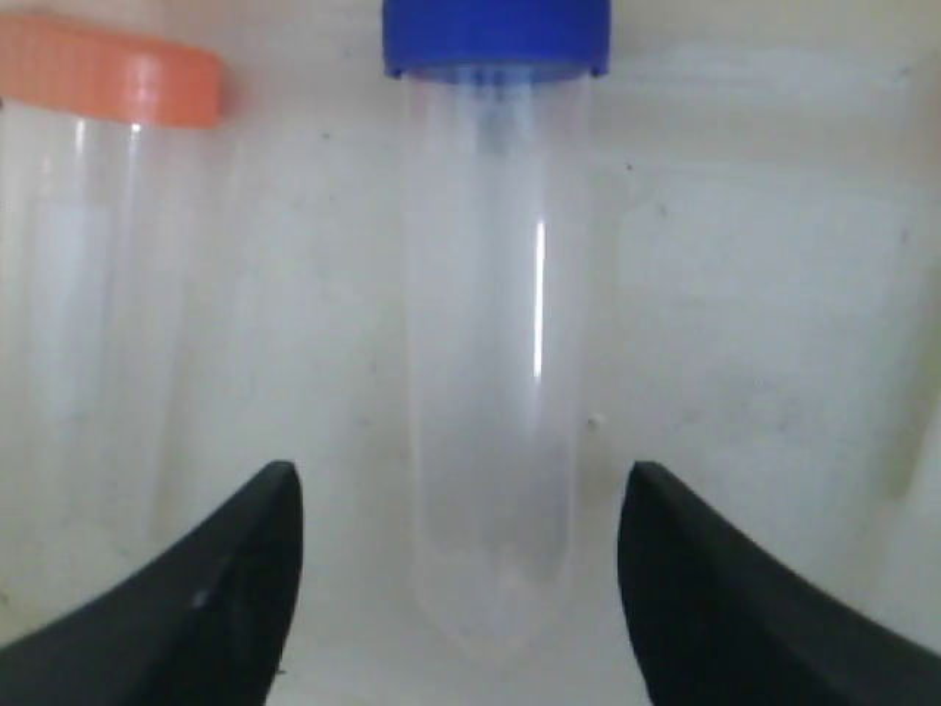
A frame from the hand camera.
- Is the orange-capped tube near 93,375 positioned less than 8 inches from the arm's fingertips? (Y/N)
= Y
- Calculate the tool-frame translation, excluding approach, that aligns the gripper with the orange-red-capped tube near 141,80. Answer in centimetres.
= 5.2 to the left / 6.7 up
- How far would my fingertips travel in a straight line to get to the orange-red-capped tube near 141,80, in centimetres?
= 8.9
